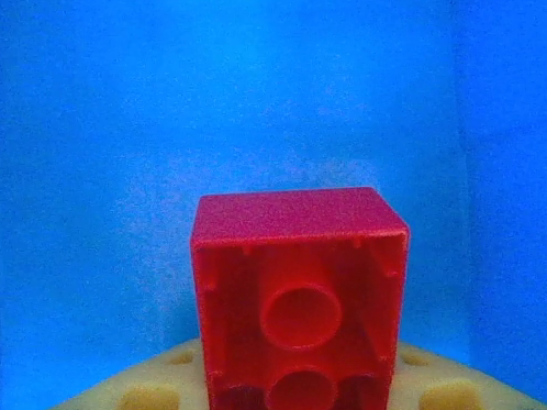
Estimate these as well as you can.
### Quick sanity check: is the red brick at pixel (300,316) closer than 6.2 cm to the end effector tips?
Yep

